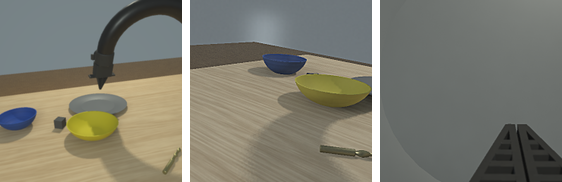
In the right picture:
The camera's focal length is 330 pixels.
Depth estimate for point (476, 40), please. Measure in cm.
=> It's 20.0 cm away.
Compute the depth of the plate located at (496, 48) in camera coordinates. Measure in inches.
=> 7.8 in.
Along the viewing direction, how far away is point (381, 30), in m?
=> Point (381, 30) sits about 0.204 m away.
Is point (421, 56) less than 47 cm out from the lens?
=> yes
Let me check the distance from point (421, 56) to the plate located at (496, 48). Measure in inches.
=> Somewhere around 1.8 in.
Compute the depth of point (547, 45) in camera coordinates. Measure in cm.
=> Looks like 19.6 cm.
